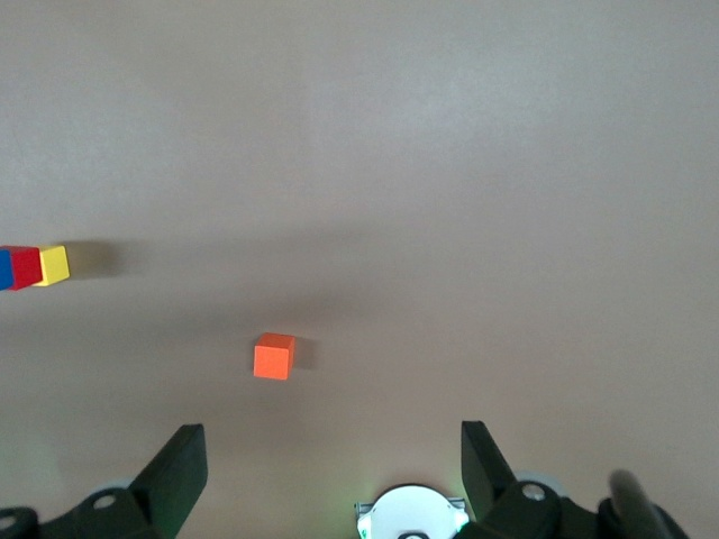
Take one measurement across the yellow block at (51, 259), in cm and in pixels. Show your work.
True size ≈ 5.4 cm
Opposite edges: (51, 246), (51, 283)
Size in pixels = 283 - 246 = 37 px
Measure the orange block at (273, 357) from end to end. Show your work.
True size ≈ 6.5 cm
Opposite edges: (271, 377), (276, 333)
Size in pixels = sqrt((276 - 271)^2 + (377 - 333)^2) = 44 px
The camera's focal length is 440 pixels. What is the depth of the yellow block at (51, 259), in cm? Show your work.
Distance from the camera = focal length * true size / size in pixels = 440 * 5.4 / 37 = 64.2 cm
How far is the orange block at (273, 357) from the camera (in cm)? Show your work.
Distance from the camera = focal length * true size / size in pixels = 440 * 6.5 / 44 = 65.0 cm
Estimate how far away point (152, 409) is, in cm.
72.0
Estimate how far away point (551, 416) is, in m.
0.685
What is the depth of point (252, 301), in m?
0.662
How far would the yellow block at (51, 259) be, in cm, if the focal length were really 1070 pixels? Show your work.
Distance from the camera = focal length * true size / size in pixels = 1070 * 5.4 / 37 = 156.2 cm
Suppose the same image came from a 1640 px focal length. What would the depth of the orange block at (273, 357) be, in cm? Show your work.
Distance from the camera = focal length * true size / size in pixels = 1640 * 6.5 / 44 = 242.3 cm
